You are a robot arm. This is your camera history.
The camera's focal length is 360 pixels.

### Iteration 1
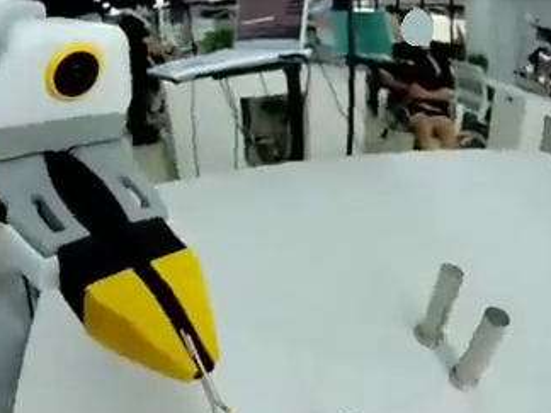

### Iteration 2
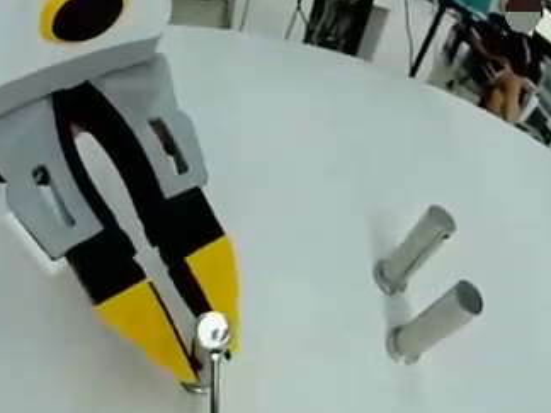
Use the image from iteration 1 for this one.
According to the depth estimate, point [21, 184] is 12.7 cm from the camera.

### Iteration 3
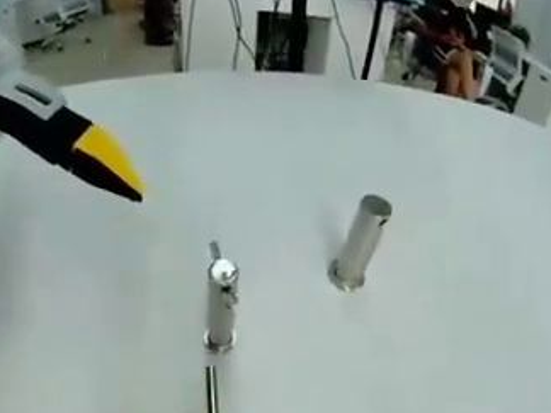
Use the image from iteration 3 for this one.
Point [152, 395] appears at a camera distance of 16.0 cm.
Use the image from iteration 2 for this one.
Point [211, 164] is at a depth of 26.3 cm.
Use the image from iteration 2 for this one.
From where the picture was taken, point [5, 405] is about 11.6 cm away.
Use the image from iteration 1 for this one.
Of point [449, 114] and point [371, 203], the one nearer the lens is point [371, 203].
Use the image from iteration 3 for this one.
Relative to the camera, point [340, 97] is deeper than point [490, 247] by 18.8 cm.
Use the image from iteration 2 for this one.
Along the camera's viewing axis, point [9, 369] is 12.8 cm out.
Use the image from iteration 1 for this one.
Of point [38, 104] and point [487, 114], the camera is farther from point [487, 114].
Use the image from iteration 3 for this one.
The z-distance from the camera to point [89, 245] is 23.0 cm.
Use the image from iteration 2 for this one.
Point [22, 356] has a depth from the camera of 13.6 cm.
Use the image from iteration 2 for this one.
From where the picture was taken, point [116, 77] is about 12.9 cm away.
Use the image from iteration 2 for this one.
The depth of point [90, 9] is 8.3 cm.
